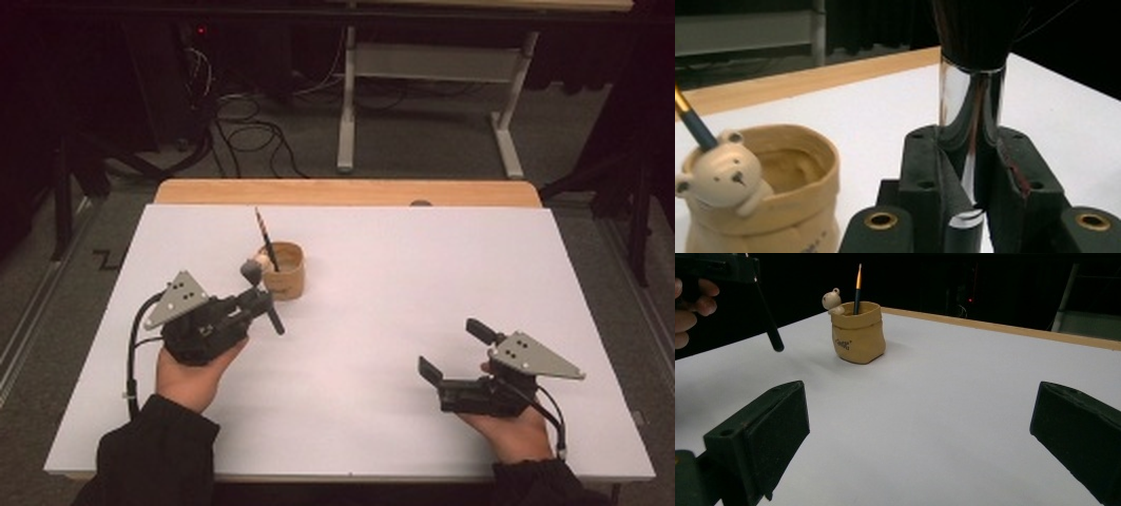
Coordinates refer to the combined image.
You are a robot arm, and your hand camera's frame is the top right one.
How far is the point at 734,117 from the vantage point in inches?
15.26

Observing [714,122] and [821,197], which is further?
[714,122]

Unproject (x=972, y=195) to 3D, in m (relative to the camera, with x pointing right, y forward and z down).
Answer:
(0.018, 0.094, 0.017)

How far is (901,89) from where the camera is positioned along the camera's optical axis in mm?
487

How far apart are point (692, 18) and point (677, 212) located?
1488 mm

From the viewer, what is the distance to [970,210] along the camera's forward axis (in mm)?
87

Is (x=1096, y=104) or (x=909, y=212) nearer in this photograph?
(x=909, y=212)

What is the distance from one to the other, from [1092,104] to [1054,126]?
0.111 meters

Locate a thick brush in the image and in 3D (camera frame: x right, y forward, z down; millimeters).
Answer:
(967,117), at (15, 86, -2)

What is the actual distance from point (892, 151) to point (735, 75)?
1869mm

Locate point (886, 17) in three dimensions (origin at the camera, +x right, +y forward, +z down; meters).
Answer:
(-0.062, 2.489, -0.677)

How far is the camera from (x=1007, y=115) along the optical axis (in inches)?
18.24

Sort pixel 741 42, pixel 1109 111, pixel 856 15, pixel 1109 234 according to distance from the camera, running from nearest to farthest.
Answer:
1. pixel 1109 234
2. pixel 1109 111
3. pixel 741 42
4. pixel 856 15

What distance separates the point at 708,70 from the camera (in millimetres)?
1999

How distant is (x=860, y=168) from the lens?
13.51 inches

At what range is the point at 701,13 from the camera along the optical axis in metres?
1.575

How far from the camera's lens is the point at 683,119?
205mm

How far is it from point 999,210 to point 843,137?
304 millimetres
